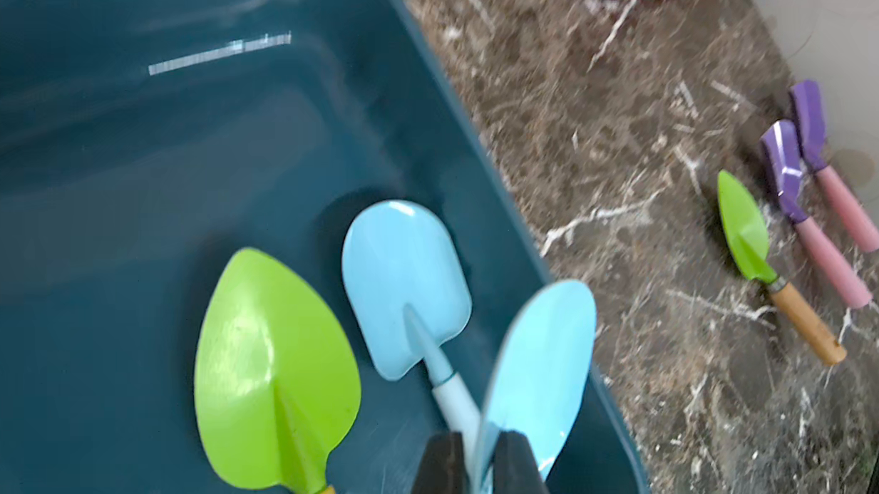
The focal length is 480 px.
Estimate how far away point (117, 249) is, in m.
0.219
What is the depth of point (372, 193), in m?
0.285
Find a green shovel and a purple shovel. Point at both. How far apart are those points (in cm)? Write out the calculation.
Green shovel: at (278, 388), depth ≈ 22.7 cm
Purple shovel: at (782, 141), depth ≈ 51.5 cm
Offset across the image ≈ 44.4 cm
Depth offset = 51.5 − 22.7 = 28.8 cm
Straight-line distance = √(offset across the image² + depth offset²) = √(44.4² + 28.8²) = 52.9 cm
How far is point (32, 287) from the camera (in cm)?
20.2
